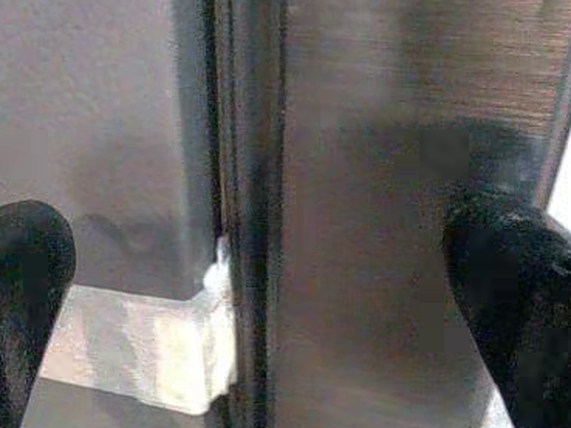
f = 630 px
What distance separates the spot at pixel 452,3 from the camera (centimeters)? 9.0 cm
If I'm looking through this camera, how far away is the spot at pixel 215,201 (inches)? 4.8 in
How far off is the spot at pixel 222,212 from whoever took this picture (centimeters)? 12.5 cm
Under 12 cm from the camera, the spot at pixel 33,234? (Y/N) Y
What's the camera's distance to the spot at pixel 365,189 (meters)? 0.108 m
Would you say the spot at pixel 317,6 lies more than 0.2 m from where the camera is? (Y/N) N
